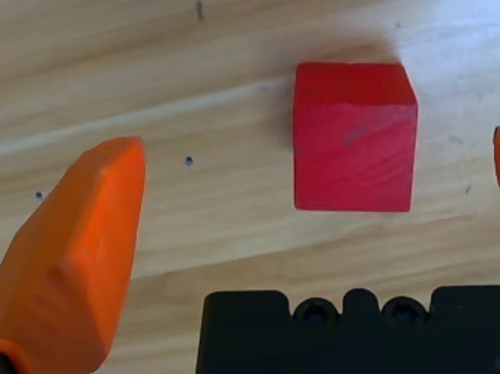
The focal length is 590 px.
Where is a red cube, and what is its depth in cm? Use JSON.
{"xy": [353, 134], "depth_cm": 19.1}
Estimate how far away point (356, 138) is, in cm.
19.2
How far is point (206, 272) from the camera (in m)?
0.267
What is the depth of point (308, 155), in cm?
19.4
